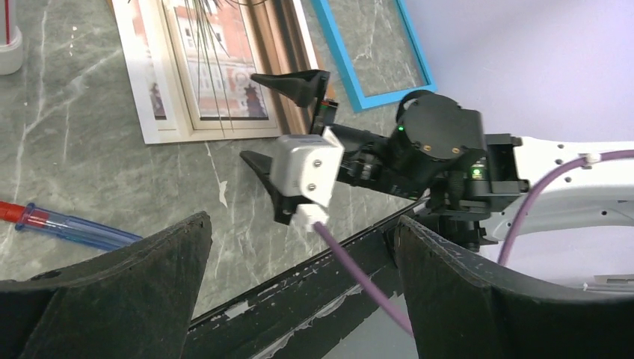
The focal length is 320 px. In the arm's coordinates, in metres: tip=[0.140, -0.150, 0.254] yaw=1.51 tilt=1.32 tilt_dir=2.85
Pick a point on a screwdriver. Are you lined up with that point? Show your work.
Screwdriver: pixel (71, 228)
Where the gripper would land, going straight down: (149, 259)
Offset right in the picture ≈ -0.071 m
Offset up in the picture ≈ 0.019 m
Picture right, in the arm's axes = (cos(yaw), sin(yaw)) = (cos(1.51), sin(1.51)) = (0.061, 0.998)
Picture up, in the arm's axes = (-sin(yaw), cos(yaw)) = (-0.998, 0.061)
Move = offset right · picture right + offset up · picture up = -0.071 · (0.061, 0.998) + 0.019 · (-0.998, 0.061) = (-0.023, -0.070) m
New position = tip + move = (0.140, -0.150) + (-0.023, -0.070) = (0.117, -0.220) m
Length of the move = √((-0.023)² + (-0.070)²) = 0.074 m
Lined up (within 0.02 m)? 0.074 ≥ 0.02, so no
